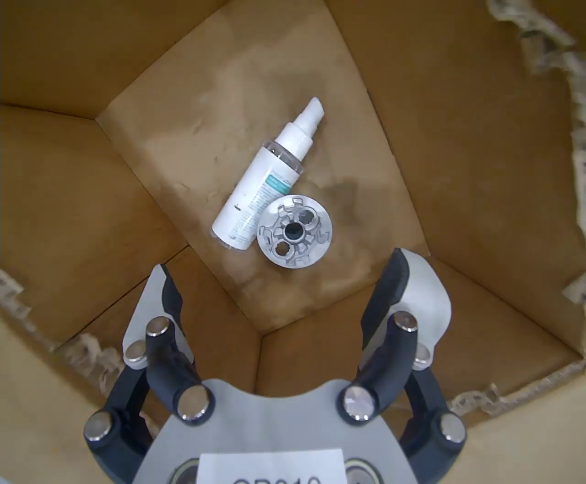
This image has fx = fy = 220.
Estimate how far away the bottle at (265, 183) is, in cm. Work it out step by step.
Physical span ≈ 14.2 cm
Endpoints: (224, 245), (320, 102)
Span in the image = √((320 - 224)² + (245 - 102)²) = 172 px
Distance = focal length × physical span / span in the image = 220 × 14.2 / 172 = 18.2 cm
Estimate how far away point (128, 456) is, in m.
0.054
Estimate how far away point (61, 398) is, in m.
0.100
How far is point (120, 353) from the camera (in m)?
0.123
